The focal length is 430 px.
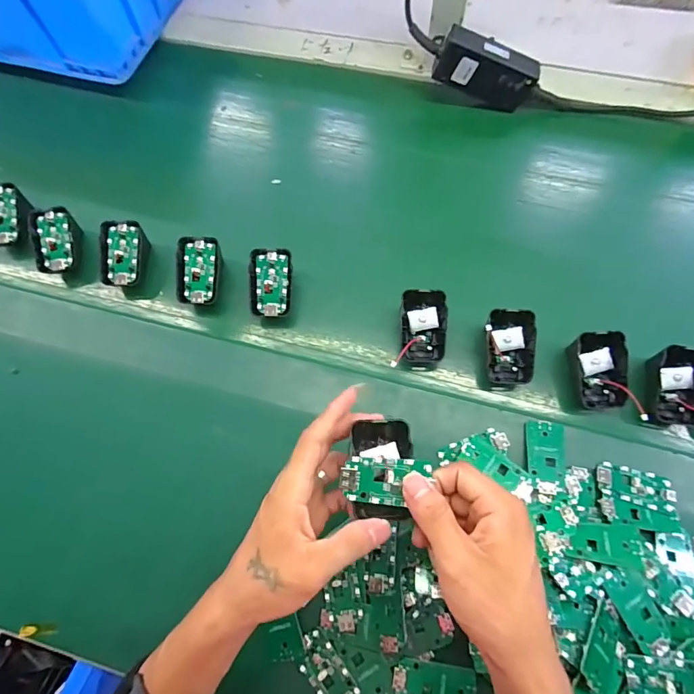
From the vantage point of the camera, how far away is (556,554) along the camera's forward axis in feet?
1.114

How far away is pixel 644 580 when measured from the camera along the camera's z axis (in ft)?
1.114

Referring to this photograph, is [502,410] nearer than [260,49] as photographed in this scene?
Yes

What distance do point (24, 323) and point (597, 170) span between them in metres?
0.653

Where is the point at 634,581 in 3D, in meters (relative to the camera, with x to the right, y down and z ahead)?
(0.227, 0.186, 0.338)

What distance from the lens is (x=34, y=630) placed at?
0.372m

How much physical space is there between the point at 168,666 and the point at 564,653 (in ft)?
0.911

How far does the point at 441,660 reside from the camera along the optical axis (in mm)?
340

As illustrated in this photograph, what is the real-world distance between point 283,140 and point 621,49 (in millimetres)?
446

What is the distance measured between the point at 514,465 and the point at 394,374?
135 millimetres

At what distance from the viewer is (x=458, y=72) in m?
0.499

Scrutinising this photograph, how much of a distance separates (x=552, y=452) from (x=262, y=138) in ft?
1.563

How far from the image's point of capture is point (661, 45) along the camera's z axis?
0.550m

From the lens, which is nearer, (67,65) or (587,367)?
(587,367)

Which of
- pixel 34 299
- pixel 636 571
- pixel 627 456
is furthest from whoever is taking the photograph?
pixel 34 299

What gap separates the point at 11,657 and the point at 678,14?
47.11 inches

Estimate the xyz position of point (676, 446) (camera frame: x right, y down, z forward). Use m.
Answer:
(0.298, 0.090, 0.386)

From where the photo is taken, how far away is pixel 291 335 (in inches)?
17.48

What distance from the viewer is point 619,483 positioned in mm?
372

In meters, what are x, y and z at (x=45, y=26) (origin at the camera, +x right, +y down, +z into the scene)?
(-0.361, -0.385, 0.512)

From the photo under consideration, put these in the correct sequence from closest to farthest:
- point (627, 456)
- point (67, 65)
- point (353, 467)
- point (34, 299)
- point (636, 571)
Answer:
1. point (353, 467)
2. point (636, 571)
3. point (627, 456)
4. point (34, 299)
5. point (67, 65)

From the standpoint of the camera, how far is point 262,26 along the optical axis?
1.954ft

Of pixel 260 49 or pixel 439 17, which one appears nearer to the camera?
pixel 439 17
